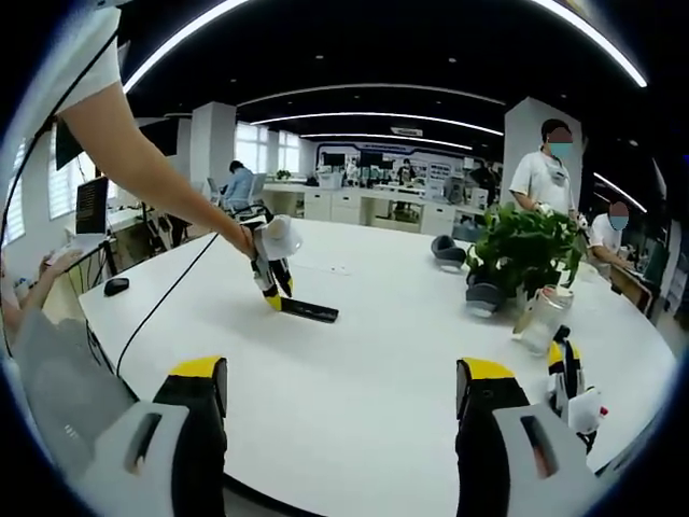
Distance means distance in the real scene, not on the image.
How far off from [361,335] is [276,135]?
18.007 feet

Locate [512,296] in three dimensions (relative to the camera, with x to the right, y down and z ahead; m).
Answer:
(0.414, 0.091, 0.437)

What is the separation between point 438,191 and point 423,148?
1872 mm

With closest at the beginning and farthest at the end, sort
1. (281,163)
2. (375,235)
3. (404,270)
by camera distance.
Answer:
(404,270), (375,235), (281,163)

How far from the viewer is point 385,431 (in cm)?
22.7

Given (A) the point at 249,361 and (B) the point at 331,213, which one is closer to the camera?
(A) the point at 249,361

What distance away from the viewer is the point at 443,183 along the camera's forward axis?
296.2cm

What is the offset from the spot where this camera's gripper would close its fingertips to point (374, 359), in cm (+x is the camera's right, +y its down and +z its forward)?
(4.1, 11.3, 22.8)

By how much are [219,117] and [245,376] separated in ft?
15.052

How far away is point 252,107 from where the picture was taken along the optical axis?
3607mm

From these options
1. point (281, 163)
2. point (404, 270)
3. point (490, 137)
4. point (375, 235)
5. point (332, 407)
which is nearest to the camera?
point (332, 407)

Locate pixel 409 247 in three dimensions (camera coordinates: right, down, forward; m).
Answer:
(0.276, -0.050, 0.917)

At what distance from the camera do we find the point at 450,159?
4.059m

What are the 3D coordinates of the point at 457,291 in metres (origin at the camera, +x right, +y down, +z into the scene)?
(0.322, 0.091, 0.583)

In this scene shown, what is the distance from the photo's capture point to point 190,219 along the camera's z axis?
12.33 inches

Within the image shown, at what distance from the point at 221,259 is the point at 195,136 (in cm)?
423.1

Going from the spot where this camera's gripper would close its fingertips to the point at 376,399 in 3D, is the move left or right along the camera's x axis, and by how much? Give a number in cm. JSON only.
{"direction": "right", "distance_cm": 3.6}

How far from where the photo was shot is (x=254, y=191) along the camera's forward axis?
2799mm

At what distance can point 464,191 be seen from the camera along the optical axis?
2.837 m

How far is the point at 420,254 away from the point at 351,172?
13.118ft

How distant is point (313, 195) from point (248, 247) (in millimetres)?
2580

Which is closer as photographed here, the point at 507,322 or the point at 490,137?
the point at 507,322

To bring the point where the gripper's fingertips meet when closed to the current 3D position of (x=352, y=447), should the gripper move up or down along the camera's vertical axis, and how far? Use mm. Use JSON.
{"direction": "down", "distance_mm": 172}

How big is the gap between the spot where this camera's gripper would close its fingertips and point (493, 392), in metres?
0.079

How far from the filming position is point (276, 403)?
0.852 ft

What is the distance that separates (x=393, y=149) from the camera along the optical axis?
437.6 cm

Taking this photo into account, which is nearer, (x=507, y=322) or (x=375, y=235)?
(x=507, y=322)
